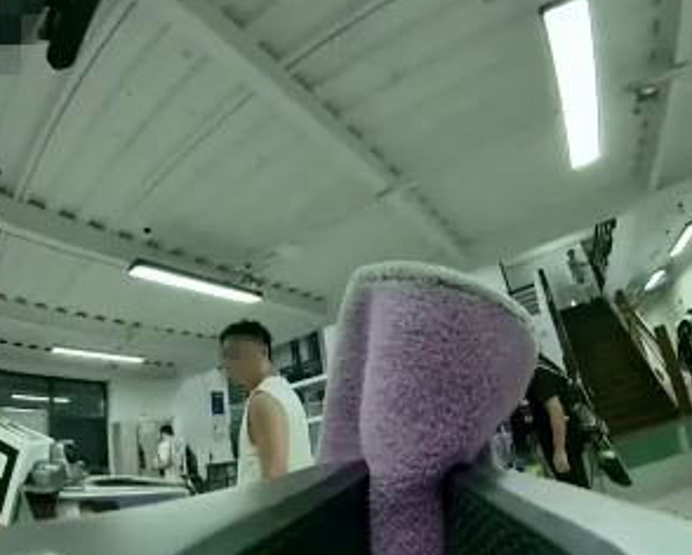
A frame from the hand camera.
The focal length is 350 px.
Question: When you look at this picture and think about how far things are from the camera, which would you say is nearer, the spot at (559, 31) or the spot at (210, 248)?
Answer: spot at (559, 31)

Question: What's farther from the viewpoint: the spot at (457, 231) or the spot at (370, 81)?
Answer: spot at (457, 231)

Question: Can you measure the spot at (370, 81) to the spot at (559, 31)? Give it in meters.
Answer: 1.04

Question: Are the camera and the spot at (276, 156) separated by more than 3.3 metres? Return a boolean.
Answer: False

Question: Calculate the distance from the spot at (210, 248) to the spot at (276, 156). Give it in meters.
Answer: 1.29

